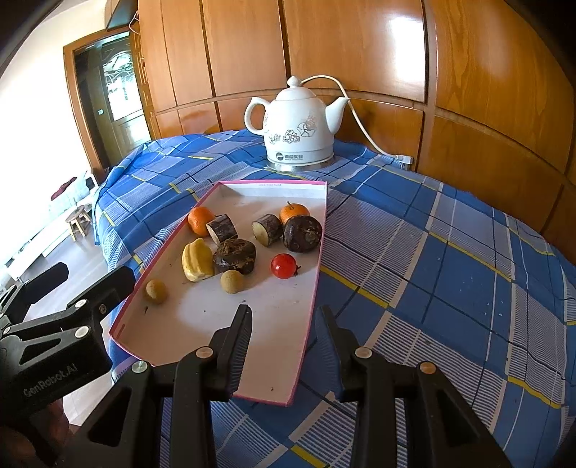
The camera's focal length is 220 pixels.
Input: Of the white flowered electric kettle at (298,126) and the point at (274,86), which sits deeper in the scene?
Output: The point at (274,86).
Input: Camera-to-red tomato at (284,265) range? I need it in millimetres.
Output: ~220 mm.
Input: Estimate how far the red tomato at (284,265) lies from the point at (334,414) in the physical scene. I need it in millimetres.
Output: ~146 mm.
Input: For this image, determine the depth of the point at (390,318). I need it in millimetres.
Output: ~191 mm.
